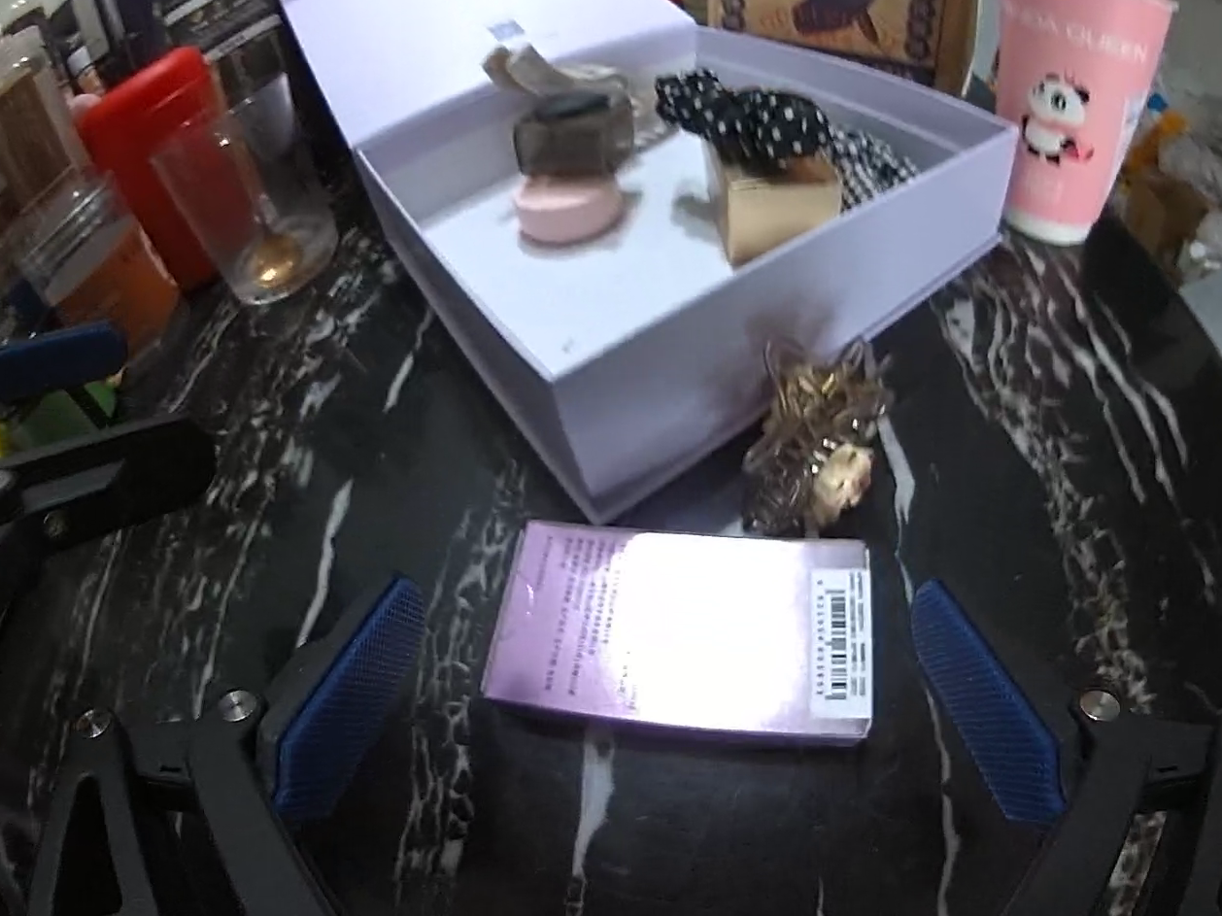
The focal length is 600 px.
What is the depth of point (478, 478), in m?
0.187
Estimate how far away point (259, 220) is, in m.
0.240
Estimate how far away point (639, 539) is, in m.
0.148
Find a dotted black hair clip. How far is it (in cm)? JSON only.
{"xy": [770, 124], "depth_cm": 19.2}
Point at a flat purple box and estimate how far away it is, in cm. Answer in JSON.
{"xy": [692, 636], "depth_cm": 13.1}
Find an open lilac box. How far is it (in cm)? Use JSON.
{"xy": [779, 340], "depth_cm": 17.3}
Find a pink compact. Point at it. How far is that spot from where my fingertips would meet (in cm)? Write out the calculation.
Where the fingertips would meet: at (674, 565), depth ~ 12.9 cm
Pink compact: at (570, 209), depth ~ 24.7 cm
Ahead = object depth - fingertip depth = 24.7 - 12.9 = 11.8 cm
Right of the fingertips ~ -4.4 cm
Down from the fingertips ~ -11.9 cm
Distance = sqrt(ahead**2 + right**2 + down**2) = sqrt(11.8**2 + (-4.4)**2 + (-11.9)**2) = 17.3 cm
